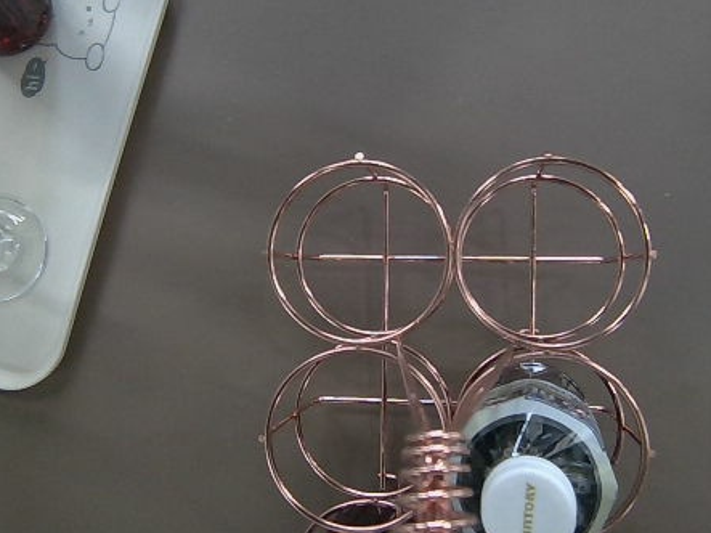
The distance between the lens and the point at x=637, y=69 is 47 cm.
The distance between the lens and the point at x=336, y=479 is 46 cm.
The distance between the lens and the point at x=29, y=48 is 50 cm.
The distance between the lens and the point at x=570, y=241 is 46 cm.
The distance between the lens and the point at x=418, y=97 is 48 cm.
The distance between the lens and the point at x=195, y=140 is 49 cm.
